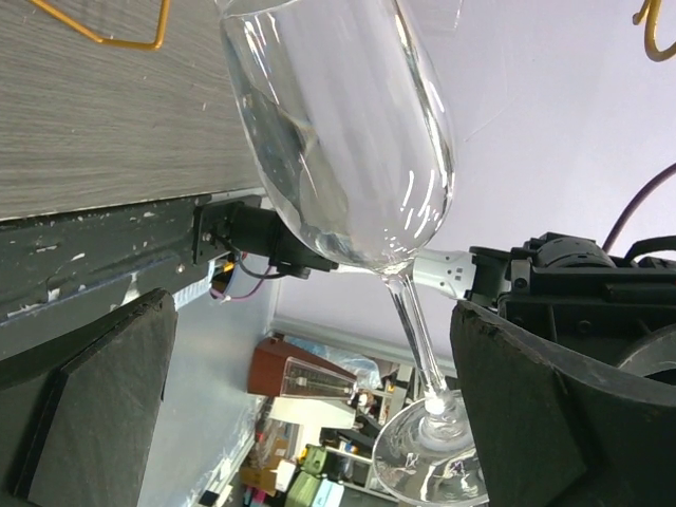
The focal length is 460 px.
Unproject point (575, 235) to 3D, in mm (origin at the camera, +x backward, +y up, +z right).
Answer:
(-822, 33, 421)

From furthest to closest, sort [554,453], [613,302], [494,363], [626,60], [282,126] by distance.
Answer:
[626,60] → [613,302] → [282,126] → [494,363] → [554,453]

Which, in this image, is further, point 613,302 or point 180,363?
point 180,363

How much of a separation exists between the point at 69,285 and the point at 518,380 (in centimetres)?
34.1

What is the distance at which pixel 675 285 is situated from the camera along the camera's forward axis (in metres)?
0.22

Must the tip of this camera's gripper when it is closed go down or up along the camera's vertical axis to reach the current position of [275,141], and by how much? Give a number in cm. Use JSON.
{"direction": "up", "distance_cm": 5.4}

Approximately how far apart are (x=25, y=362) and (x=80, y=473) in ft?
0.08

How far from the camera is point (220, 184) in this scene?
567 mm

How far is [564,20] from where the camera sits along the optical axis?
2.467 feet

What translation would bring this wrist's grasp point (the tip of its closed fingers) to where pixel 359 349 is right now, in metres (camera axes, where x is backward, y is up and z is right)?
(-0.797, -0.179, 0.052)

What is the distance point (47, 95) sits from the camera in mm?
284

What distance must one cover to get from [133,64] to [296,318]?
2.228ft

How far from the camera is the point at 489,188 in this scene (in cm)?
83.0

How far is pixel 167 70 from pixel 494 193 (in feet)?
2.01

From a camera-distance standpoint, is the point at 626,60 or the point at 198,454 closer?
the point at 198,454

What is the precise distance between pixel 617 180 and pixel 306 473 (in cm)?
498.2

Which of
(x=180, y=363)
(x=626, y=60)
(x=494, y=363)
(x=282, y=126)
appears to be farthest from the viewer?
(x=626, y=60)

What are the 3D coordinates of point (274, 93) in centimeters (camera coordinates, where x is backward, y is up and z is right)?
(-13.4, 4.7, -1.9)

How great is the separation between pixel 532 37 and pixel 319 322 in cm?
65.4

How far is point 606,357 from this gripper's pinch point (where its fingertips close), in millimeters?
140

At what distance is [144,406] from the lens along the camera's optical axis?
120 millimetres

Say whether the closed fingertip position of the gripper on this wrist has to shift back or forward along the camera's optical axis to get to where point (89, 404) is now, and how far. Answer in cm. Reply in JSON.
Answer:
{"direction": "back", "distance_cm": 5.8}

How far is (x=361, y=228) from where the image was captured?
0.15m

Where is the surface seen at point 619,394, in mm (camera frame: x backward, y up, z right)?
(-72, -22, 44)

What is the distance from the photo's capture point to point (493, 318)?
0.12 m

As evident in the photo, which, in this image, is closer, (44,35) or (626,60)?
(44,35)

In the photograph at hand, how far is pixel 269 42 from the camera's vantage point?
12.9 centimetres
